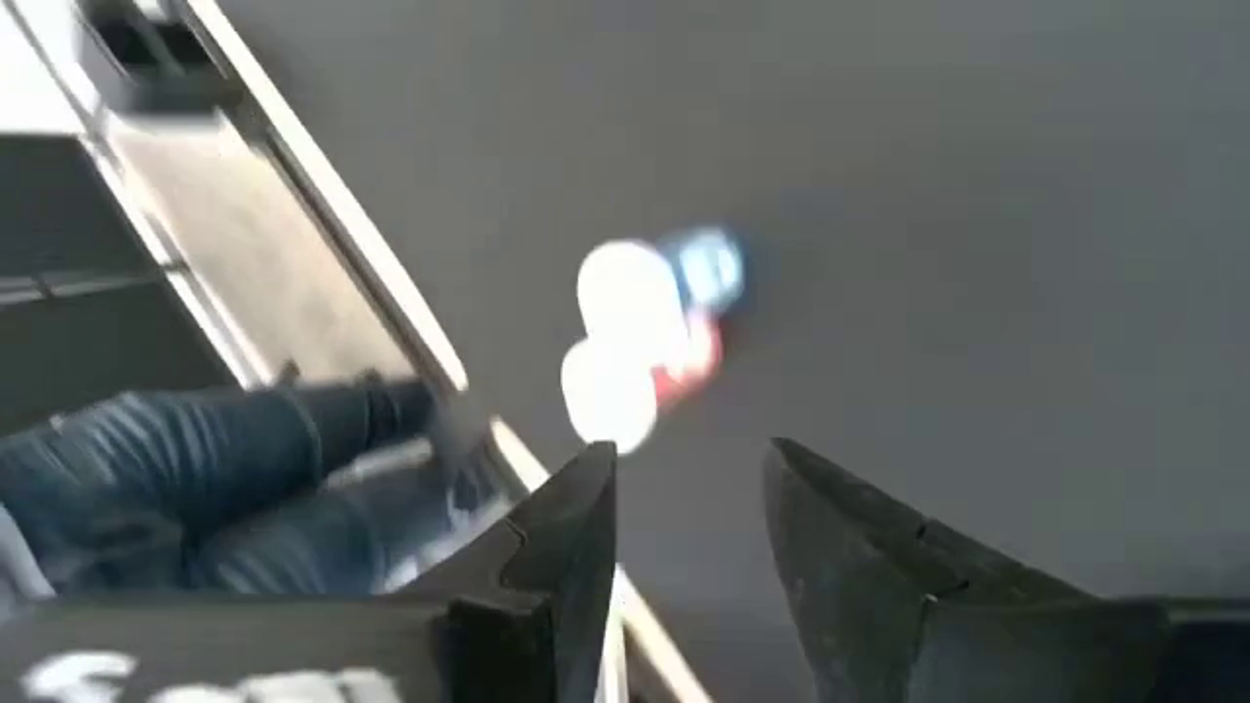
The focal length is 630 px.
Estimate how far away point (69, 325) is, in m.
1.719
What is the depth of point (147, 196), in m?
1.930
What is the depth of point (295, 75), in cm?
29.1
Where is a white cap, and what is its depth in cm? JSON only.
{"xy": [606, 379], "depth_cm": 17.5}
